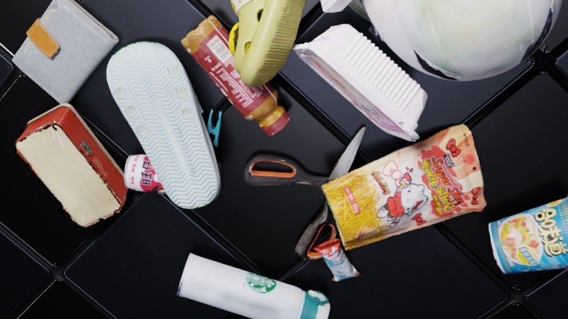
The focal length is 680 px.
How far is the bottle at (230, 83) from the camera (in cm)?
90.7
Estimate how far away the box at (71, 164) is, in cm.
98.2
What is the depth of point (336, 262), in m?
0.980
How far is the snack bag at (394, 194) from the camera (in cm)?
92.0
